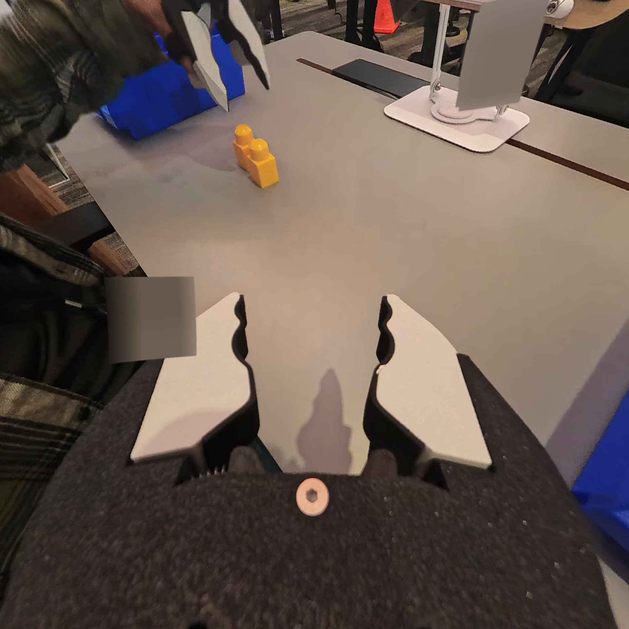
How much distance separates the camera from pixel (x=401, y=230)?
It's about 356 mm away.
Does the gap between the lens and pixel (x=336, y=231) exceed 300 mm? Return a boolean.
True
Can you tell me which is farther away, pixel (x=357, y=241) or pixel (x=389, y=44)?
The farther one is pixel (x=389, y=44).
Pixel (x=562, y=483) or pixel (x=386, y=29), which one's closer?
It looks like pixel (x=562, y=483) is nearer.
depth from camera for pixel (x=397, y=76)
599 mm, roughly.
